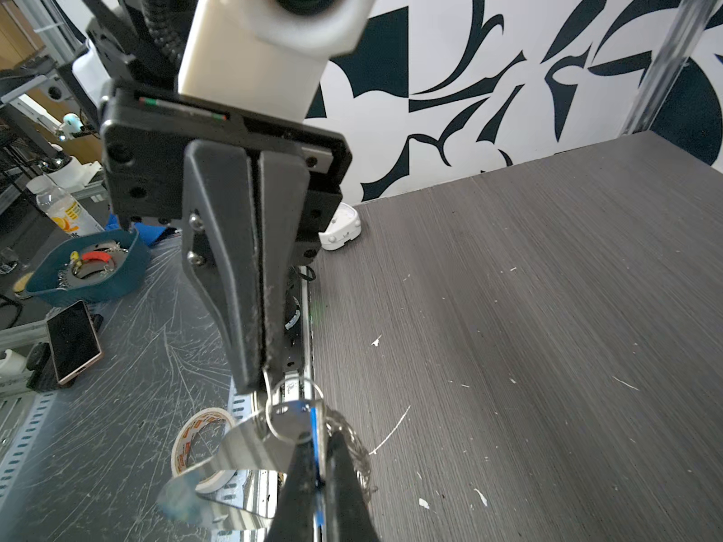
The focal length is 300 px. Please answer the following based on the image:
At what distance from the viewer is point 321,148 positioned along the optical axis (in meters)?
0.141

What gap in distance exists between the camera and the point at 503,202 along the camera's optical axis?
622 mm

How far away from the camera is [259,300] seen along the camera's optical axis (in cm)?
9.6

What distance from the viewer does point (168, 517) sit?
34.2cm

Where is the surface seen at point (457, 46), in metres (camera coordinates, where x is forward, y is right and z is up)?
(0.575, 0.164, 0.374)

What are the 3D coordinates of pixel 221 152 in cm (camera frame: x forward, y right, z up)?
(10.0, -4.9, 3.8)

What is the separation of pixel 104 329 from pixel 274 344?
657 millimetres

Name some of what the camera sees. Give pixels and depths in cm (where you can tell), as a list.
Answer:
- keyring (235,464)
- blue-tagged key (314,429): 8.6 cm
- split ring (269,417)

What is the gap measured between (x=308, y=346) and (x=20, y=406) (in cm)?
52.8

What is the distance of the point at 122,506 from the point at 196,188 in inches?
18.77

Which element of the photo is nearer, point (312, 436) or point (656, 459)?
point (312, 436)

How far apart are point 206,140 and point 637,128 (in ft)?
3.018

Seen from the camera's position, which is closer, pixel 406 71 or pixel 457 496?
pixel 457 496

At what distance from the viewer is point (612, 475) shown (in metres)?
0.347

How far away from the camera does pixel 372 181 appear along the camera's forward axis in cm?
73.0

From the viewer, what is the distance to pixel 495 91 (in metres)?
0.644

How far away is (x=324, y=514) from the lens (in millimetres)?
63
